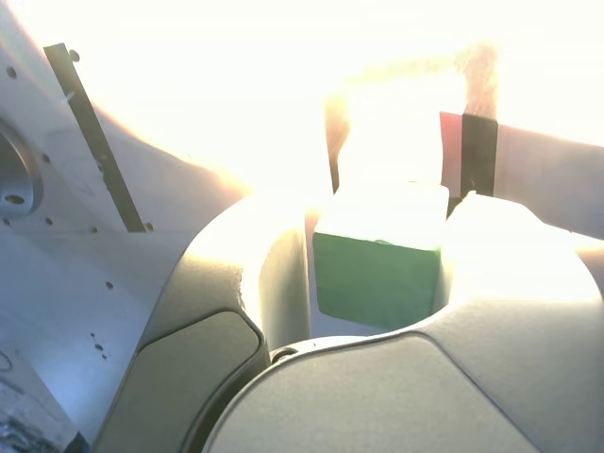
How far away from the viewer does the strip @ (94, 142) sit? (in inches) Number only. 11.2
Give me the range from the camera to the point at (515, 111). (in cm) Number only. 19.4
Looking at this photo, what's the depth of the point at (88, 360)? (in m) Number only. 0.462
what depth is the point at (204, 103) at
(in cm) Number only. 24.2
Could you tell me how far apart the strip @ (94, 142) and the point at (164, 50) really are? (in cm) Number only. 10.2
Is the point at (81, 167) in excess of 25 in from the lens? no
